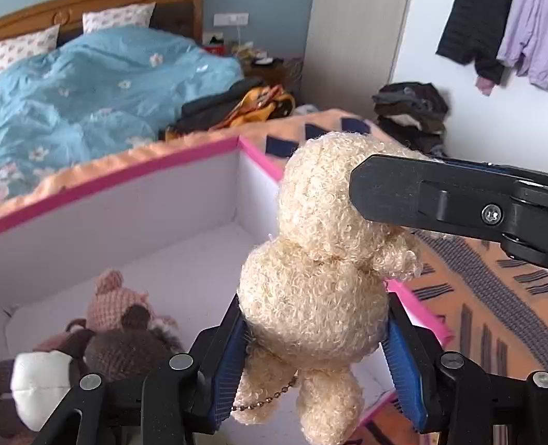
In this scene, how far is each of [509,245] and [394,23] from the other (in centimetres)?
189.9

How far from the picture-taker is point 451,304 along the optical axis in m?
0.286

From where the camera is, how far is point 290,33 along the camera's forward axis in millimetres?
2067

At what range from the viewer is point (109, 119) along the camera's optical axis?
731 millimetres

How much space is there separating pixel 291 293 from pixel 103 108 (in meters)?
1.108

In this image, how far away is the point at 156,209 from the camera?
0.278 meters

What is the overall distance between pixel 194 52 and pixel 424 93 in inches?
44.34

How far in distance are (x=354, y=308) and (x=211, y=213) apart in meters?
0.249

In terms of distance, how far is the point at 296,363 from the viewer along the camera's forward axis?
0.102 m

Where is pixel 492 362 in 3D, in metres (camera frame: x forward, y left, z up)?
(0.235, -0.206, -0.139)

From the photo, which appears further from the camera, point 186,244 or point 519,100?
point 519,100

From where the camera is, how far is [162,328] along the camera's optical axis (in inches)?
6.85

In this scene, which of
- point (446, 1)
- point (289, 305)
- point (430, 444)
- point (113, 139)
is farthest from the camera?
point (446, 1)

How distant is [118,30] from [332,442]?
176.3 centimetres

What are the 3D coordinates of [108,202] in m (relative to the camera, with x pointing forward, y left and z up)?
(0.243, 0.139, 0.016)

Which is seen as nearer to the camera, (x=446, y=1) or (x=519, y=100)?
(x=519, y=100)

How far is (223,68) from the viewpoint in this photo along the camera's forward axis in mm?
1100

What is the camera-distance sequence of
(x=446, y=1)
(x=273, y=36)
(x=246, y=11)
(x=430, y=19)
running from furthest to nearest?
(x=273, y=36) > (x=246, y=11) > (x=430, y=19) > (x=446, y=1)

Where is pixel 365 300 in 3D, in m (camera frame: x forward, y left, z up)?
(0.094, -0.028, -0.024)

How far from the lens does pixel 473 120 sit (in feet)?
4.186

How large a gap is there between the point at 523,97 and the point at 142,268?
1507 mm

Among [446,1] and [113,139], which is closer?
[113,139]

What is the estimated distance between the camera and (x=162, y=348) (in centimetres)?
16.0
